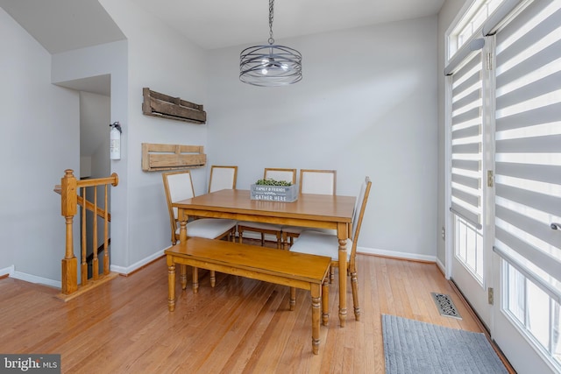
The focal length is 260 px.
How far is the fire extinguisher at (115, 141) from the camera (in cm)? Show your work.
Edges: (115, 121), (116, 160)
True size ≈ 37.8 cm
Apparent size = √((116 - 115)² + (160 - 121)²) = 39 px
Distance from the camera = focal length · true size / apparent size = 260 · 37.8 / 39 = 252.0 cm
